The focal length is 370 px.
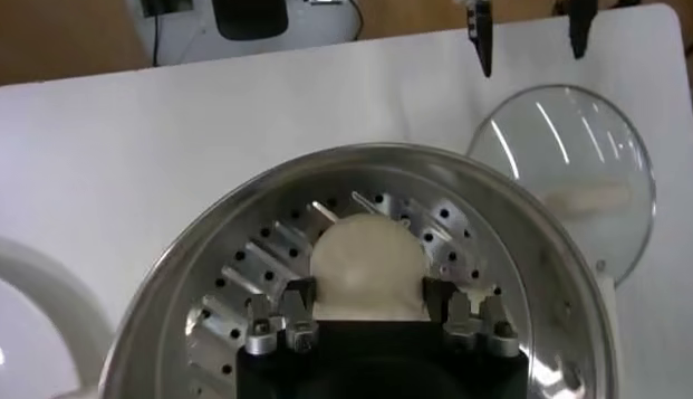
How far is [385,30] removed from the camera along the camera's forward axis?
46.70 inches

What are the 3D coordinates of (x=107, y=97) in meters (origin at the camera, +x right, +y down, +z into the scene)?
(-0.241, -0.103, 0.370)

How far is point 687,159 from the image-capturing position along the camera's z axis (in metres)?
0.497

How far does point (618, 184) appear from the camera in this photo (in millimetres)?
470

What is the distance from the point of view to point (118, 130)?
14.58 inches

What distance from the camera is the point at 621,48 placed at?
1.574 feet

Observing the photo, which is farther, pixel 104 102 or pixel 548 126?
pixel 548 126

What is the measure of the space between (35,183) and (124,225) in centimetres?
8.9

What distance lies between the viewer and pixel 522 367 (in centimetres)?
14.1

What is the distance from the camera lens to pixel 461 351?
0.484ft

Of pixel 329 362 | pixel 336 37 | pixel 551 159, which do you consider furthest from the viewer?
pixel 336 37

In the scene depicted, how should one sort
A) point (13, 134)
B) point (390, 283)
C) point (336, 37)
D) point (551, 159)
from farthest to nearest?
point (336, 37)
point (551, 159)
point (13, 134)
point (390, 283)

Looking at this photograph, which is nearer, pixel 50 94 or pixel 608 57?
pixel 50 94

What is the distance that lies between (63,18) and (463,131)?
1.152 meters

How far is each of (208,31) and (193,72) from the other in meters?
0.625

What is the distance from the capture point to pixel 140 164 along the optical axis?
373 mm

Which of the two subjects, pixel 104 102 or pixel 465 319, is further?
pixel 104 102

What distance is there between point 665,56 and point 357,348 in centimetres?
61.0

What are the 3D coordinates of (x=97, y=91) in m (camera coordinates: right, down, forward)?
(-0.250, -0.109, 0.368)

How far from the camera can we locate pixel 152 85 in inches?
14.87

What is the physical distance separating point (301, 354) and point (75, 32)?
1.240 m

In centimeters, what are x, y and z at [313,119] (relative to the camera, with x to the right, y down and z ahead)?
(-3.7, -8.9, 40.5)

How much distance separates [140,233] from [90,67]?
0.905m
